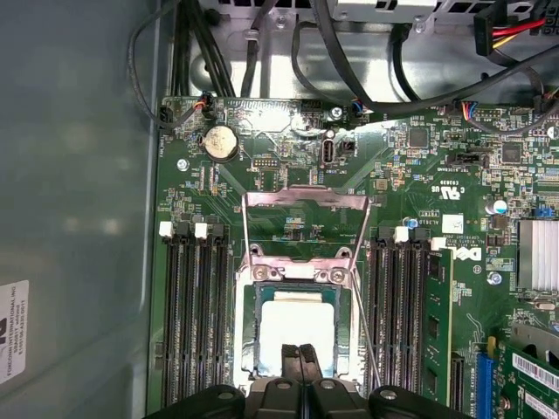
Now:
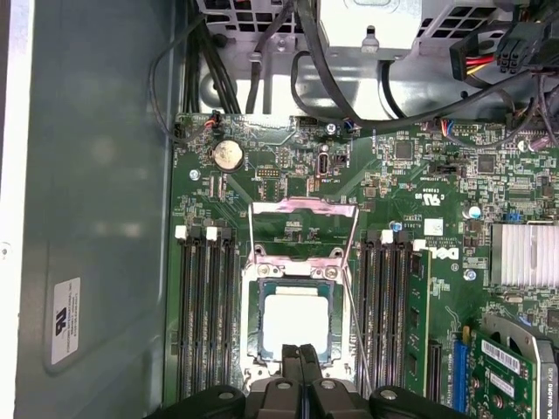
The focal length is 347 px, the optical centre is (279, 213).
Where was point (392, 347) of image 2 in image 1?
[407, 361]
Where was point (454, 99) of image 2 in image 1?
[474, 81]
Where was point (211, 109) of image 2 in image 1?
[202, 91]
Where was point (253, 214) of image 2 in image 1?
[248, 207]
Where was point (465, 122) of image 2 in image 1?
[486, 106]
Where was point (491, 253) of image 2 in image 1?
[518, 253]
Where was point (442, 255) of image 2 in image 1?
[463, 255]
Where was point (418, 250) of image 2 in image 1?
[438, 250]
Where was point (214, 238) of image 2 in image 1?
[204, 236]
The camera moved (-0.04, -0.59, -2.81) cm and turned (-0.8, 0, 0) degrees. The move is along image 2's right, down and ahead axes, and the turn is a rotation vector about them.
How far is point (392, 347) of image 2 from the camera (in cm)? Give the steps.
Match in image 1: (407, 361)
Lens distortion: small
Corrected for the turn = (407, 361) rotated by (0.8, 0, 0) degrees = (406, 355)
Disparity in x = 406 − 392 = 14 px
Pixels from centre = 406 − 279 = 127 px
Depth = (focal length × move right − pixels from centre × move ahead) / disparity = (347 × (-0.04) − 127 × (-2.81)) / 14 = (-13.88 − (-356.87)) / 14 = 342.99 / 14 = 24.5 cm
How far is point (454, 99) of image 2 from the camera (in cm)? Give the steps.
Match in image 1: (474, 81)
Lens distortion: small
Corrected for the turn = (474, 81) rotated by (0.8, 0, 0) degrees = (475, 75)
Disparity in y = 75 − 99 = -24 px
Pixels from centre = 75 − 213 = -138 px
Depth = (focal length × move down − pixels from centre × move ahead) / disparity = (347 × (-0.59) − (-138) × (-2.81)) / (-24) = (-204.73 − 387.78) / (-24) = -592.51 / (-24) = 24.7 cm
